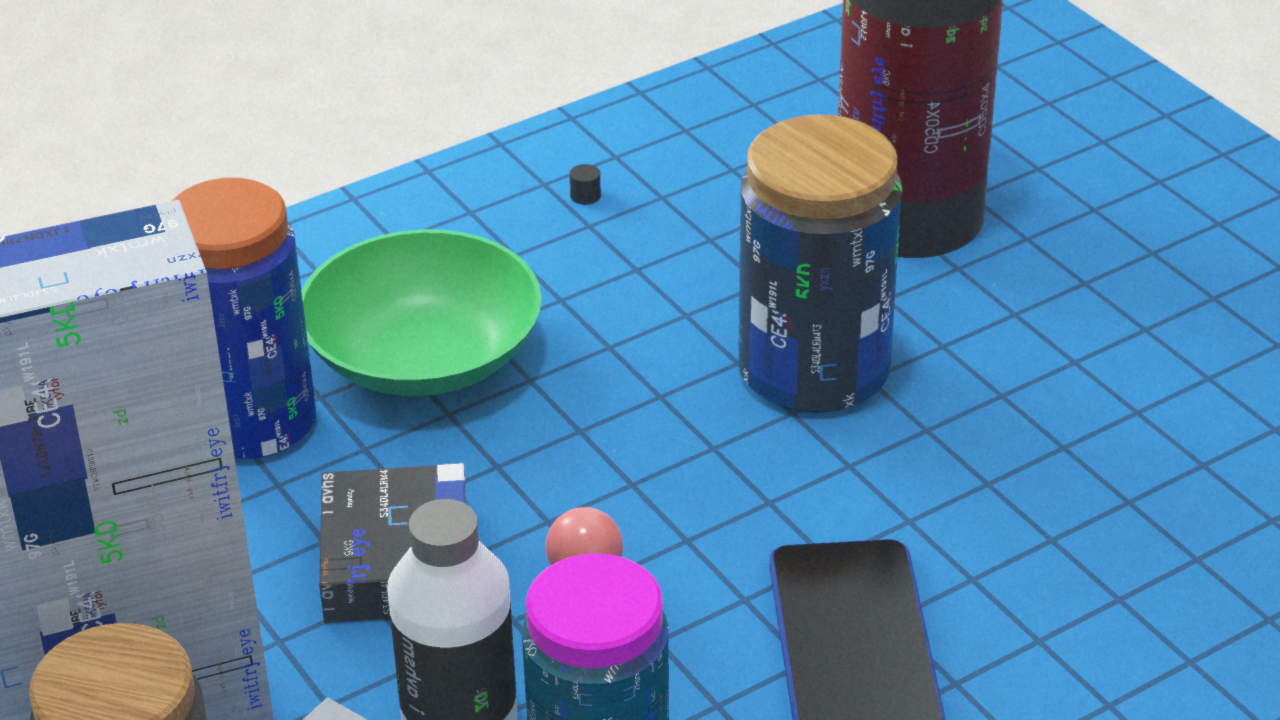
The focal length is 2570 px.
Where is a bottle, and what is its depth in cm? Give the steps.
Location: (451, 621)
Edge pixels: (390, 615), (510, 607)
Apparent size = sqrt((510 - 390)^2 + (615 - 607)^2) = 120 px
Actual size ≈ 5.3 cm
Distance = focal length * actual size / apparent size = 2570 * 5.3 / 120 = 113.5 cm
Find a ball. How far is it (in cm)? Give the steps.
Location: (583, 535)
Edge pixels: (546, 538), (619, 529)
Apparent size = sqrt((619 - 546)^2 + (538 - 529)^2) = 74 px
Actual size ≈ 3.6 cm
Distance = focal length * actual size / apparent size = 2570 * 3.6 / 74 = 125.0 cm
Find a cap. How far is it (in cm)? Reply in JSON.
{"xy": [585, 184], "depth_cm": 151.6}
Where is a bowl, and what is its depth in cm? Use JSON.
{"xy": [420, 311], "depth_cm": 144.2}
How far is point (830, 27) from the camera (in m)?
1.675
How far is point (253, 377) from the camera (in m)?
1.313
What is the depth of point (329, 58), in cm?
319.8
